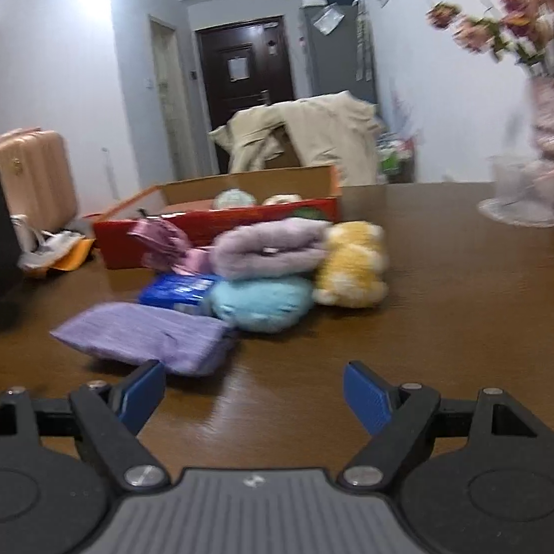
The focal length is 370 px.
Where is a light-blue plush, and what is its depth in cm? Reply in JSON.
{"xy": [262, 303], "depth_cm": 29.8}
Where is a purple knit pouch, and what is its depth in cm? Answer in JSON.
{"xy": [144, 336], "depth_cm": 27.7}
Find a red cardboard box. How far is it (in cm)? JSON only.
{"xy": [215, 222], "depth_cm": 43.3}
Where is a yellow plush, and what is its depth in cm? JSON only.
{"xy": [352, 263], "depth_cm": 30.7}
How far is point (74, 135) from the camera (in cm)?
273.0
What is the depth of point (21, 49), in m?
2.389
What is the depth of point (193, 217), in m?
0.436
